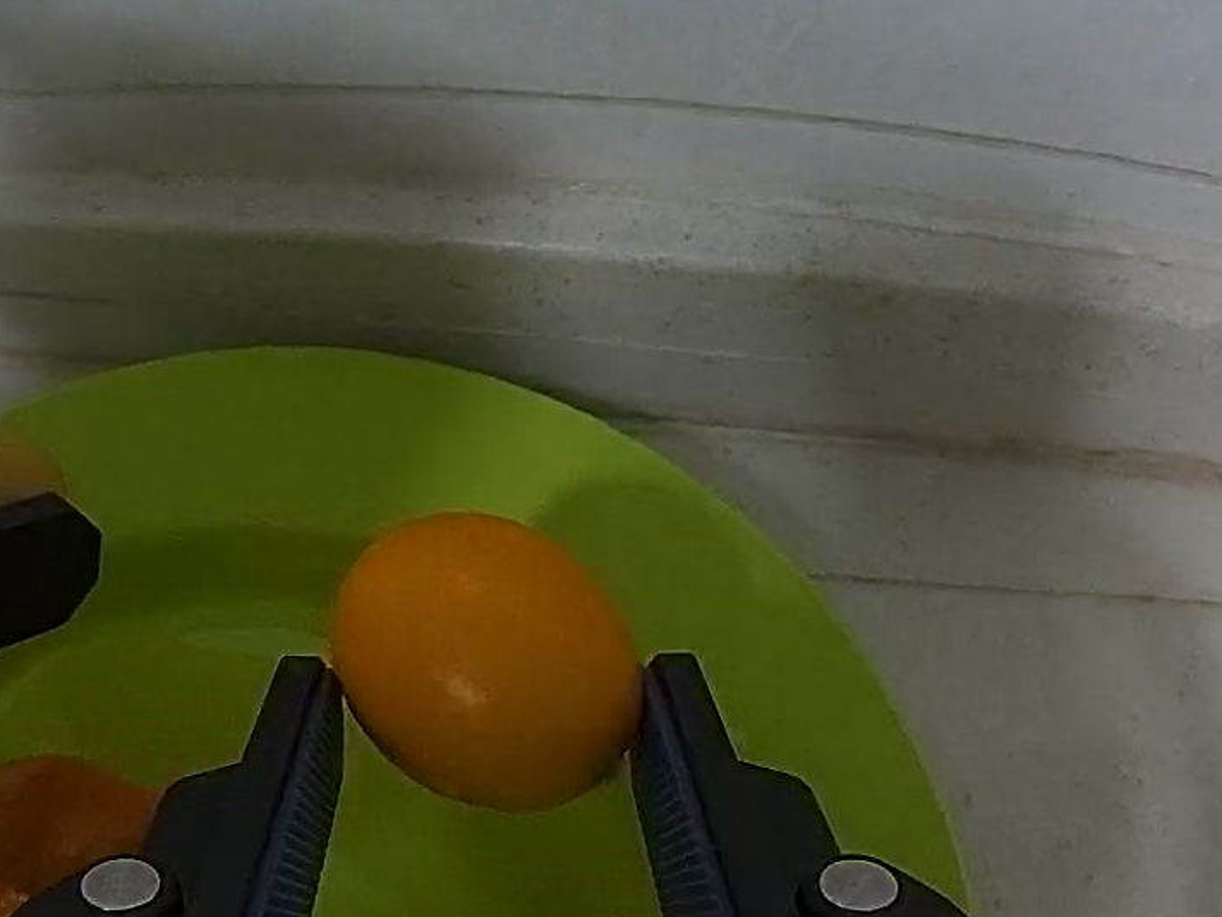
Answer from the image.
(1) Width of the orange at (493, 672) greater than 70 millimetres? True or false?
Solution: False.
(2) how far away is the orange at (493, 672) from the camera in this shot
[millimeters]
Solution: It's 106 millimetres away.
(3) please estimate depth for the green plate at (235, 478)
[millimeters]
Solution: Roughly 179 millimetres.
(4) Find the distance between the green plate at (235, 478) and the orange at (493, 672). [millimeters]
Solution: Straight line: 87 millimetres.
